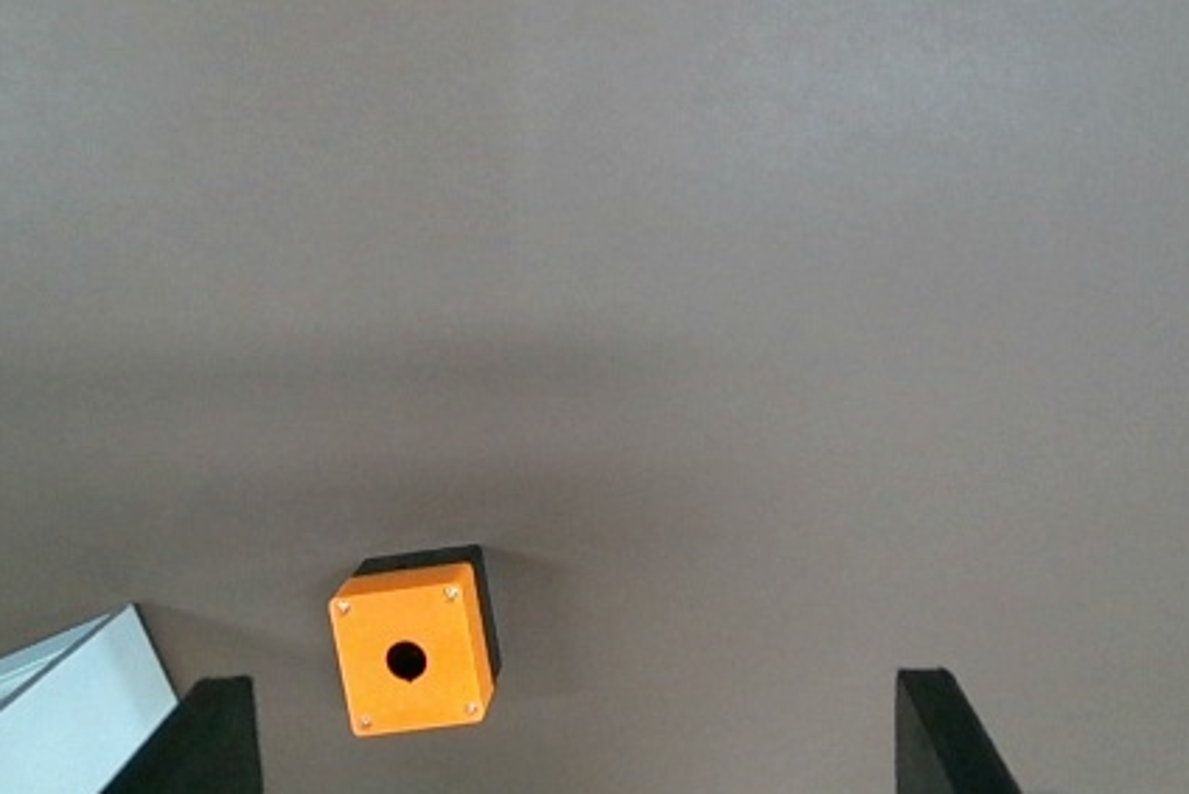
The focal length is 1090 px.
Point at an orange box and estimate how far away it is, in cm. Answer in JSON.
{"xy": [413, 632], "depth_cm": 57.4}
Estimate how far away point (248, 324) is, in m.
0.623
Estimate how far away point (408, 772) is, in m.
0.651
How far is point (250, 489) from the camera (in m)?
0.633
